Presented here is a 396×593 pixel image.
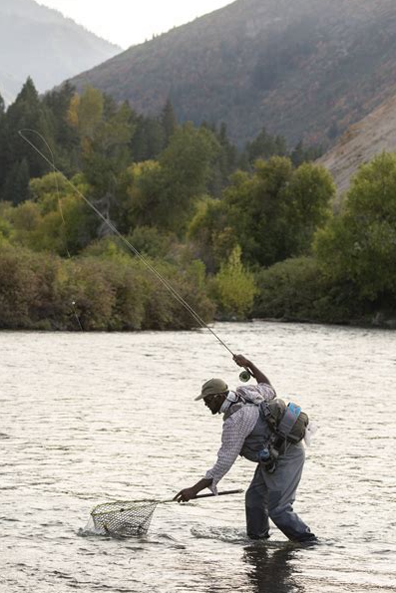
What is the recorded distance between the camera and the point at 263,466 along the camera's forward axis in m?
11.5

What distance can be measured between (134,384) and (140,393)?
1.95 metres

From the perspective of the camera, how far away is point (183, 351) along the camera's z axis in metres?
40.2

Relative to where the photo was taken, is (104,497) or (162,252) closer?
(104,497)

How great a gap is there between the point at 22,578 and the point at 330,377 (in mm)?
23040

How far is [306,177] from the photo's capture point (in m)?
77.5

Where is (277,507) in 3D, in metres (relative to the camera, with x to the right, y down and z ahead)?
(0.77, 2.05, 11.57)

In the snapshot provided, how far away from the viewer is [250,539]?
39.8ft

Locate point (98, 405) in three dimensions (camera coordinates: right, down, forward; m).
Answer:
(-2.08, 2.26, 24.82)

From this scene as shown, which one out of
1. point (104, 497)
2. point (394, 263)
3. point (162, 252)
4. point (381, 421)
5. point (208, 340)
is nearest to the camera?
point (104, 497)

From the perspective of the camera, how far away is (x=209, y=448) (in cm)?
1922

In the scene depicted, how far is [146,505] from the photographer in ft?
39.4

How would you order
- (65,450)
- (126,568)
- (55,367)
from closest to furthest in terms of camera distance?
1. (126,568)
2. (65,450)
3. (55,367)

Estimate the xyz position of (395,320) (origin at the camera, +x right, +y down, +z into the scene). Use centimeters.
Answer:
(1049, 127, 6351)

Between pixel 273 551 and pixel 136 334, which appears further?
pixel 136 334

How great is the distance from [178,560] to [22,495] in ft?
12.0

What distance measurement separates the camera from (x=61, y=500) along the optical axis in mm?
14073

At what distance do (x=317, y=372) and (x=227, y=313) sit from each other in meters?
30.3

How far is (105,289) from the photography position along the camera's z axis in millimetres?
48373

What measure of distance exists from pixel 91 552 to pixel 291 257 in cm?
6628

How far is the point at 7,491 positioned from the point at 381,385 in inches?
711

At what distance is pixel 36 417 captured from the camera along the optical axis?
22.2 metres

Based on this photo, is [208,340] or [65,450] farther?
[208,340]
